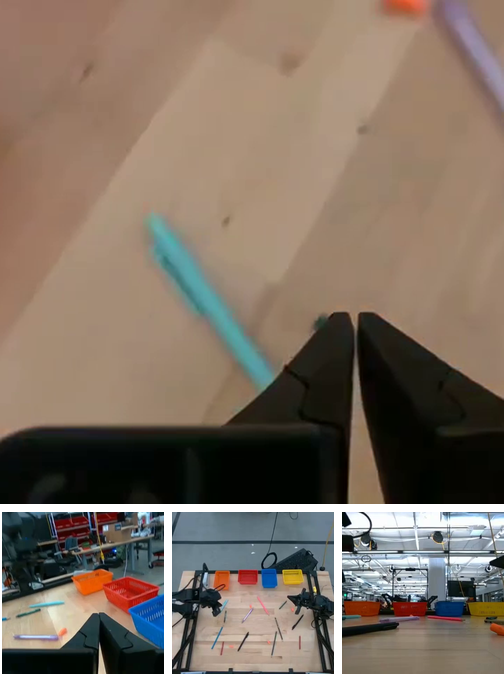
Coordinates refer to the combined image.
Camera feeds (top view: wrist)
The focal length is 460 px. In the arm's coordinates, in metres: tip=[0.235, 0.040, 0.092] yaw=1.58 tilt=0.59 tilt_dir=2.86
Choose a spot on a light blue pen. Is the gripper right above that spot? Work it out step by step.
Light blue pen: at (206, 297)
Spot straight below the gripper: (297, 344)
Gap right in the picture ≈ -0.042 m
Gap up in the picture ≈ 0.020 m
Picture right, in the arm's axes = (cos(yaw), sin(yaw)) = (cos(1.58), sin(1.58)) = (-0.009, 1.000)
Picture up, in the arm's axes = (-sin(yaw), cos(yaw)) = (-1.000, -0.009)
Move = gap right × picture right + gap up × picture up = -0.042 × (-0.009, 1.000) + 0.020 × (-1.000, -0.009) = (-0.020, -0.042) m
New position = tip + move = (0.235, 0.040) + (-0.020, -0.042) = (0.215, -0.002) m
Length of the move = √((-0.020)² + (-0.042)²) = 0.047 m
Lined up (within 0.02 m)? 0.047 ≥ 0.02, so no
